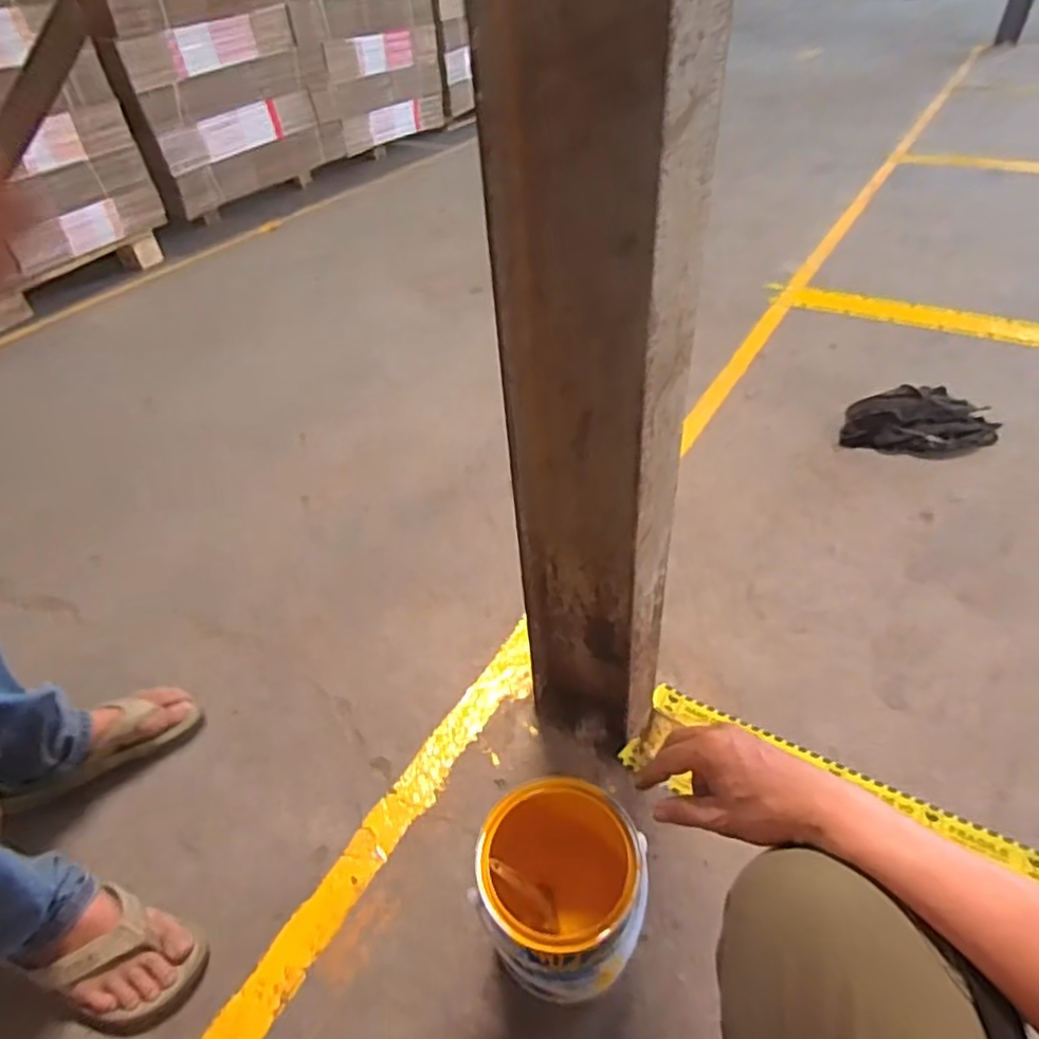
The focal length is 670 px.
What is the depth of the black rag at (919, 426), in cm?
136.2
